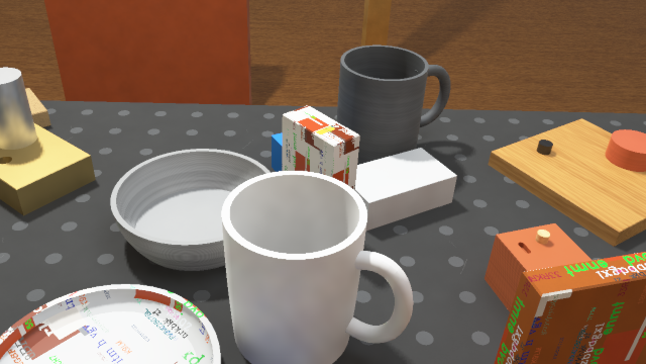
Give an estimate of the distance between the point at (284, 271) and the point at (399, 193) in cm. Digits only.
18.0
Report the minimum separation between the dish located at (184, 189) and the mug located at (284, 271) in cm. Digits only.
2.3
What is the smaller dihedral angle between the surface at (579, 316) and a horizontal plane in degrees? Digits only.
90
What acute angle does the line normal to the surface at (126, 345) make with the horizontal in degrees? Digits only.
90
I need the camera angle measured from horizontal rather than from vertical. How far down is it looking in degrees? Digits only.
34
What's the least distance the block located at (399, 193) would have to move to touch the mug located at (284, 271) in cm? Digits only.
7.4
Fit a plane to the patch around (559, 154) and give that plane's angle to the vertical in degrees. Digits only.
90
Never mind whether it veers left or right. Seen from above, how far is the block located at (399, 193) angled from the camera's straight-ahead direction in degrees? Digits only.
59
